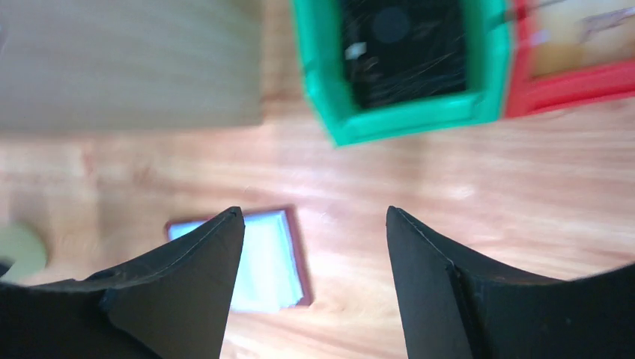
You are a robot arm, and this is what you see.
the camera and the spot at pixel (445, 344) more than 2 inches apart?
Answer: yes
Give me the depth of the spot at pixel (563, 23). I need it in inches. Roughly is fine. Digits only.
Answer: 9
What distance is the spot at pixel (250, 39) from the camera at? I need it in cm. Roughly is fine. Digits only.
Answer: 29
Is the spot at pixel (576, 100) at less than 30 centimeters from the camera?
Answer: yes
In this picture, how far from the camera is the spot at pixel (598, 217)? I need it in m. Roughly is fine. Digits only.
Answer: 0.24
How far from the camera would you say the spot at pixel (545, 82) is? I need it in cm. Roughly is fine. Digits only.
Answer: 20
